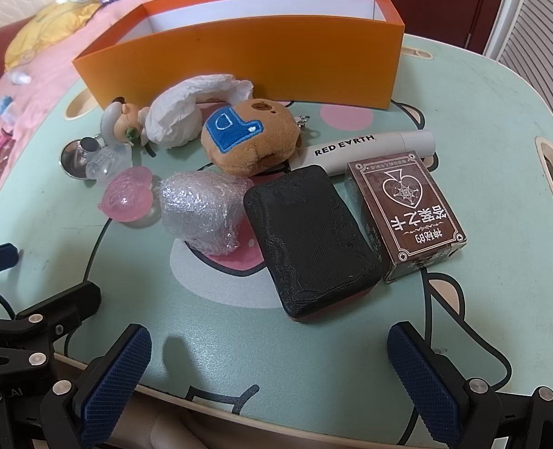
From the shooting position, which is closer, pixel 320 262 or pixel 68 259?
pixel 320 262

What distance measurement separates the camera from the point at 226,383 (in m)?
0.10

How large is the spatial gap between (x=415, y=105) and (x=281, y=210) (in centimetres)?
14.7

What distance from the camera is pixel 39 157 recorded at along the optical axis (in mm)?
207

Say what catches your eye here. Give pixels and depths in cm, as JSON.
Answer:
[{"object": "card box", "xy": [406, 213], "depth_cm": 11.2}, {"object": "counter", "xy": [498, 125], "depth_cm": 16.7}]

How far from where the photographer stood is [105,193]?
14.8 cm

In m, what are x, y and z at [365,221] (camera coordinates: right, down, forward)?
(0.041, -0.002, 0.126)

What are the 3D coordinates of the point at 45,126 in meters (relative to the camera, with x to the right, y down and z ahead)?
(-0.269, -0.123, 0.236)

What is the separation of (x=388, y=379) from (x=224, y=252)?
3.57 inches

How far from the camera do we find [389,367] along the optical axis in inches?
4.01

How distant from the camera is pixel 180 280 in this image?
0.13m

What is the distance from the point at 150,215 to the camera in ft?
0.50

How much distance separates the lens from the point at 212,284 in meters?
0.13

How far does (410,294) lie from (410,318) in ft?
0.04

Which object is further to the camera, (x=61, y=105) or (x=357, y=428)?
(x=61, y=105)

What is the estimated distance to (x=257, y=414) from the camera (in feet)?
0.32

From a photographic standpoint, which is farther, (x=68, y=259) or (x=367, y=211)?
(x=68, y=259)

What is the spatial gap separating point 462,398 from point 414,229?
2.78 inches
